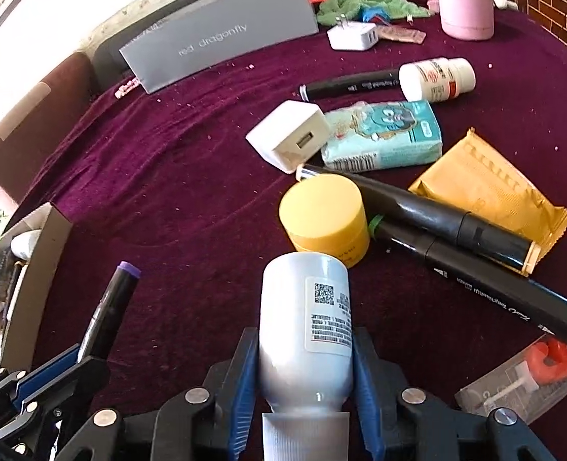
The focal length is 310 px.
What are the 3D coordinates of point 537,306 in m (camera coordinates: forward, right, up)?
(0.087, 0.096, -0.027)

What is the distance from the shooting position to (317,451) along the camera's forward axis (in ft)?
0.252

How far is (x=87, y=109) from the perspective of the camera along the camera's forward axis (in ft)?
4.460

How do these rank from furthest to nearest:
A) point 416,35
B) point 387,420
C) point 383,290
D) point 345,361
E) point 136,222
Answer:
point 416,35, point 136,222, point 383,290, point 345,361, point 387,420

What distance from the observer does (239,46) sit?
1.243 ft

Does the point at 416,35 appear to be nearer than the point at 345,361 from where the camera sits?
No

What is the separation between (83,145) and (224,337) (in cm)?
45.2

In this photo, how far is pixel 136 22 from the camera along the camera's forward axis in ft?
4.083

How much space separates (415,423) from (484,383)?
0.059m

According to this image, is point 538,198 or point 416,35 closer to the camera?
point 538,198

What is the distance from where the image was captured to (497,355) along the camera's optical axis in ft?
0.333

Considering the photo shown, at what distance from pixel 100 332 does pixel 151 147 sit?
0.234 metres

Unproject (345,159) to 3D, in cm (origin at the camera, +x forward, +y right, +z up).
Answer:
(18.2, 3.7, 4.3)

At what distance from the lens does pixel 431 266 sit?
127 mm

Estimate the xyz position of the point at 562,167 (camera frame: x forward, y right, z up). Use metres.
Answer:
(0.138, 0.179, 0.047)

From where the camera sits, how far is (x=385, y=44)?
0.295 meters

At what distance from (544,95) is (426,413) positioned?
0.906ft

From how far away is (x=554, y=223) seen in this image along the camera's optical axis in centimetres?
11.1

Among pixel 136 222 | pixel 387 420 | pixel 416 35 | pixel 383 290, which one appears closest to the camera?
pixel 387 420

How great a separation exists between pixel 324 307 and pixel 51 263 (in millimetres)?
286

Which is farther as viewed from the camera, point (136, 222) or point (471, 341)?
point (136, 222)

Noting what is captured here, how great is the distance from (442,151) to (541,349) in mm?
134

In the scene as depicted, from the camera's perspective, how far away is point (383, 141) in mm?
173
